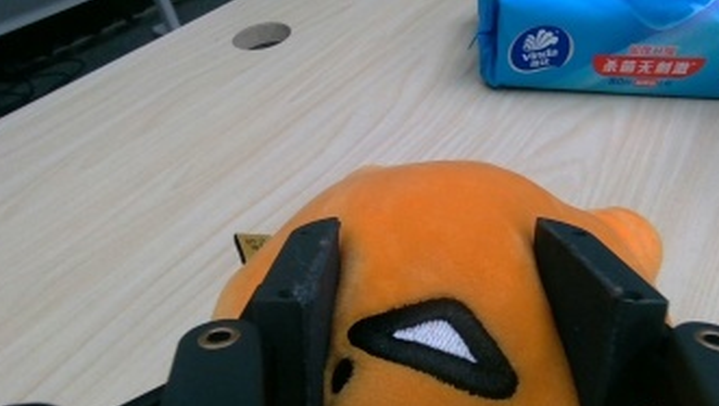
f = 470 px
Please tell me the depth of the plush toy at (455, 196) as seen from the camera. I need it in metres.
Roughly 0.109 metres.
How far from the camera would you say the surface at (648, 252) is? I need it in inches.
Its depth is about 5.7 inches.
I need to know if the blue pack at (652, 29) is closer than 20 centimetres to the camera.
no
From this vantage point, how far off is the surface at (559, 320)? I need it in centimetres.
Depth: 8.6 centimetres.
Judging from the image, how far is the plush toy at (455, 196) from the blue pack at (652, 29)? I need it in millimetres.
Just about 223 millimetres.
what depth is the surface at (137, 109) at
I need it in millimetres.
It's roughly 350 millimetres from the lens.
